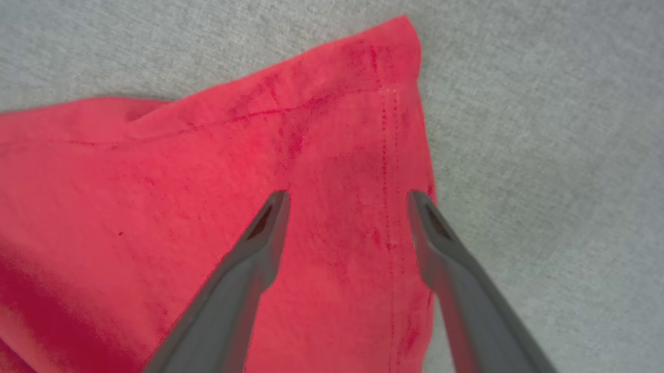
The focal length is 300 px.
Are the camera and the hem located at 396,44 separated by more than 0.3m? No.
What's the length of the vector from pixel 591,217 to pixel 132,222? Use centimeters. 21.8cm.
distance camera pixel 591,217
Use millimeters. 137mm.
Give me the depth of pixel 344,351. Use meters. 0.162m.
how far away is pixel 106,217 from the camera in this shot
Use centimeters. 13.9cm.
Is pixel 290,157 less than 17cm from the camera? Yes.
